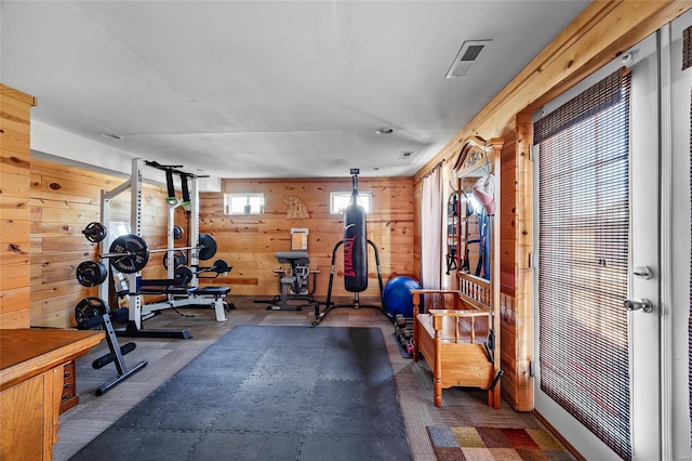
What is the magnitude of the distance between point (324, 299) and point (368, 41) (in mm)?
4566

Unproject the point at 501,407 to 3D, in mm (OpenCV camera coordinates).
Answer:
(1116, 1271, 2123)

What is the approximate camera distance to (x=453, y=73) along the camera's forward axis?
1.93 m

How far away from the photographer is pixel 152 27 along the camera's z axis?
149cm

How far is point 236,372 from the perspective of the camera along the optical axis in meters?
2.66

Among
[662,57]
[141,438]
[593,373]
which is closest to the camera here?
[662,57]

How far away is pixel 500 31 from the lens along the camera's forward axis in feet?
5.02

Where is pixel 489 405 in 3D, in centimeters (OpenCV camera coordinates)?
(104, 127, 214)

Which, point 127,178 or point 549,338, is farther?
point 127,178

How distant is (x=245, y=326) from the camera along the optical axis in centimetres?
402

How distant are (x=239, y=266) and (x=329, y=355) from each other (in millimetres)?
3386

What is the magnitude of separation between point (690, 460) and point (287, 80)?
106 inches

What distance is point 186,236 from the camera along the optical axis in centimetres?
583

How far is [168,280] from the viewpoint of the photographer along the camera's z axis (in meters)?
4.21

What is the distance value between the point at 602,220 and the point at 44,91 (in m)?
3.66

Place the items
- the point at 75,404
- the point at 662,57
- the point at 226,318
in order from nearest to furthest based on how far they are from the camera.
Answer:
the point at 662,57, the point at 75,404, the point at 226,318

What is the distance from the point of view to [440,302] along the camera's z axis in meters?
3.19

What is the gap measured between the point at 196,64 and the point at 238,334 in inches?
118

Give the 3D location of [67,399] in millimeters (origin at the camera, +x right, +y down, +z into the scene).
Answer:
(-1985, 1207, 2105)

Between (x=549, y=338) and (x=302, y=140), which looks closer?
(x=549, y=338)

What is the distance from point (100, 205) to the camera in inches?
163

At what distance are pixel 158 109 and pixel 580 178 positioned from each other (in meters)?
3.07

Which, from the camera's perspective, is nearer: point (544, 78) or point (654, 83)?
point (654, 83)
